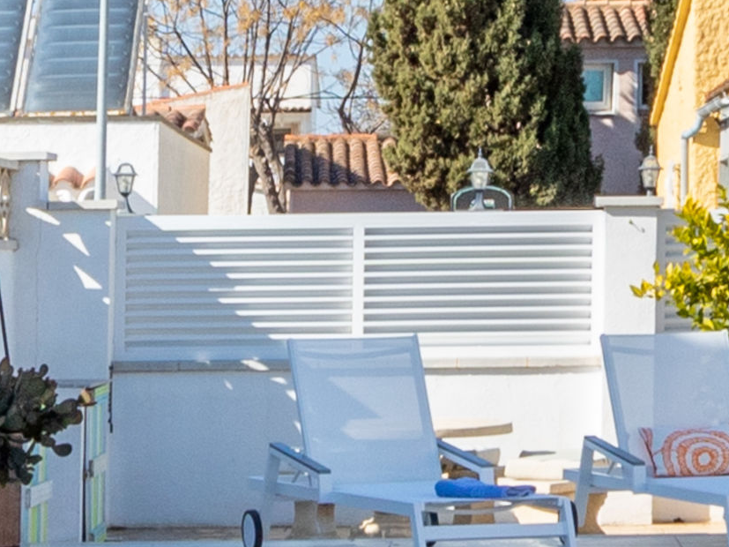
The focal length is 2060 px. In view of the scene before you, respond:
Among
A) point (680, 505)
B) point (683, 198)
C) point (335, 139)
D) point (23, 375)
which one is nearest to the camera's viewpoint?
point (23, 375)

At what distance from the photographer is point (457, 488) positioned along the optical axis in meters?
9.73

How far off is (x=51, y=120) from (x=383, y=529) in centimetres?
736

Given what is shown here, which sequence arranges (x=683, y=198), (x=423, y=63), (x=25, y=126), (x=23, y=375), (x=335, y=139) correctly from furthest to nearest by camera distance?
1. (x=335, y=139)
2. (x=423, y=63)
3. (x=683, y=198)
4. (x=25, y=126)
5. (x=23, y=375)

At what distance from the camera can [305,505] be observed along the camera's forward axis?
11.3 m

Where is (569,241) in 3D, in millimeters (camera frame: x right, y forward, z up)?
(1305, 13081, 204)

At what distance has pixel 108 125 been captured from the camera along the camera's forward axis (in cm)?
1898

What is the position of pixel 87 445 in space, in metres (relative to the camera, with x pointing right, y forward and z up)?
(-1.66, 12.38, -1.04)

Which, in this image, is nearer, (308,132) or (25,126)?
(25,126)

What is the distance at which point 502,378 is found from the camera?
42.9ft

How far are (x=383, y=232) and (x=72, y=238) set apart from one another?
1970 millimetres

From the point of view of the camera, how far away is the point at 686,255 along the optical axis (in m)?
12.8

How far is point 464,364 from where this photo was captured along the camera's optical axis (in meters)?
13.1

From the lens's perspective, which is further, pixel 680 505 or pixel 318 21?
pixel 318 21

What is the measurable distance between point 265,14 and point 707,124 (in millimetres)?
19920

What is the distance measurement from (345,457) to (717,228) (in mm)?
2339

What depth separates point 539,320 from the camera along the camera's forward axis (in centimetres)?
1313

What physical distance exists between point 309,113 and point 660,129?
14124mm

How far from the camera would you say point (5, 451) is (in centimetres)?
1035

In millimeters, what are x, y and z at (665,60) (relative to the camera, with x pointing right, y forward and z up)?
(3894, 26665, 2746)

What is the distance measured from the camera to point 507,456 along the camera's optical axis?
42.2 feet

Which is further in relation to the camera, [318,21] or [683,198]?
[318,21]

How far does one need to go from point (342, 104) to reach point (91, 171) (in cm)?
2314
